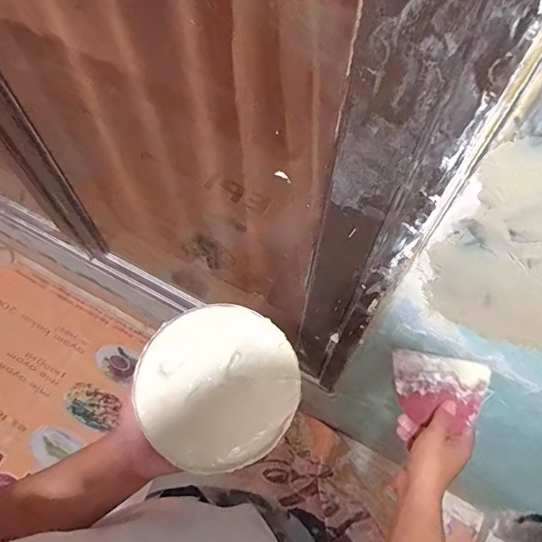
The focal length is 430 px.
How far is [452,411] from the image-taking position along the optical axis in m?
0.57

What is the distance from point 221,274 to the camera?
154.4 centimetres

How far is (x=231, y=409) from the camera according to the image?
40.2cm

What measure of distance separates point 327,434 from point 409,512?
89.9 centimetres

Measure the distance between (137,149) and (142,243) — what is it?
336mm

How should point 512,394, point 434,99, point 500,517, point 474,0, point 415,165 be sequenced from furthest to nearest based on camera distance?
1. point 500,517
2. point 512,394
3. point 415,165
4. point 434,99
5. point 474,0

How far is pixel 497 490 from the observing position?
1.02 meters

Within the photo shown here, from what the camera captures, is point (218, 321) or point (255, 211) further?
point (255, 211)

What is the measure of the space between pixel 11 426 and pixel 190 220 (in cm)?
85.4

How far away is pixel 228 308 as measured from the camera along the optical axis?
17.08 inches

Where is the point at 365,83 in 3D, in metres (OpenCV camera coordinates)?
(0.077, -0.153, 0.354)

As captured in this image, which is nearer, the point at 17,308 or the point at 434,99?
the point at 434,99

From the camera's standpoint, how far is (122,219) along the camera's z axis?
1.32 meters

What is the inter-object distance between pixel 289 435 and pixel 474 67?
4.125ft

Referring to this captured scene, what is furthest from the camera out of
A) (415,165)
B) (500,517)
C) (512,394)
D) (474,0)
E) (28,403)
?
(28,403)

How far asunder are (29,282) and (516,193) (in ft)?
5.27

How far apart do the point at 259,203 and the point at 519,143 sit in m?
1.12

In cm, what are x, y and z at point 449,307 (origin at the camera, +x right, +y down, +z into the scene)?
(21.6, 4.5, 52.5)

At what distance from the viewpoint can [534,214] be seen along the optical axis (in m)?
0.36

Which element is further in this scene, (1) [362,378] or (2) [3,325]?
(2) [3,325]

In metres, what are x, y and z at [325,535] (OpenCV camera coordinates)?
(0.158, 0.762, 1.247)

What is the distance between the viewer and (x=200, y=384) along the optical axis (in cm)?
40.7

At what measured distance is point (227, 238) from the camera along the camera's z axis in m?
1.47
